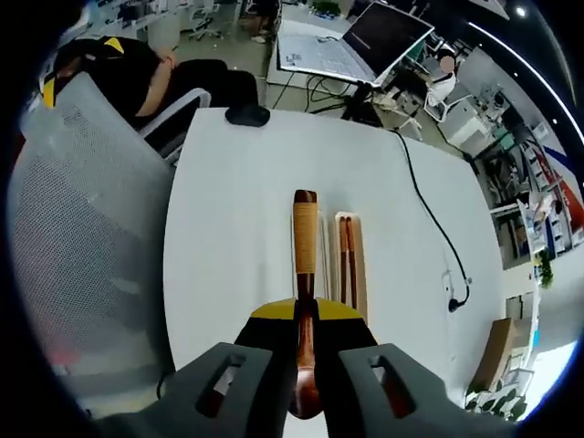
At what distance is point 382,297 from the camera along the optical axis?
0.31 m

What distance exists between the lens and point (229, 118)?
36.3cm

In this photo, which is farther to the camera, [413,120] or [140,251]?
[413,120]

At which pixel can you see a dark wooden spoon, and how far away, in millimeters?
(305, 233), 124 millimeters

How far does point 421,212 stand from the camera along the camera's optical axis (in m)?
0.43

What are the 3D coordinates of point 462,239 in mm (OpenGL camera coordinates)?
(515, -80, -455)

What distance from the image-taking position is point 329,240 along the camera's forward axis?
1.074 feet

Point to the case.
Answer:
[360, 274]

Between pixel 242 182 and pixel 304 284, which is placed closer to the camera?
pixel 304 284

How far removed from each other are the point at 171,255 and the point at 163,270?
2.8 centimetres

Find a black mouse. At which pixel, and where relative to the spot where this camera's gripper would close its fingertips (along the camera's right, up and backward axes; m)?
[248,114], offset (-0.125, 0.271, -0.236)

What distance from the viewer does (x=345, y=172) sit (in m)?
0.40

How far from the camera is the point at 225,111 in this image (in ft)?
1.21

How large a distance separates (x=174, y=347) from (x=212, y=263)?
0.513 ft

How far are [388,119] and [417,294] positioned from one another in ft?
7.65

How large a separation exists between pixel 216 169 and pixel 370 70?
479 mm

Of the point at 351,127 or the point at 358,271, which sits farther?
the point at 351,127

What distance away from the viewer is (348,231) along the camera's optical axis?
32.7 centimetres

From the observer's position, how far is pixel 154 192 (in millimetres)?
307

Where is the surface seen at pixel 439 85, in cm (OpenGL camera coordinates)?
(146.1, 137.1, -129.1)
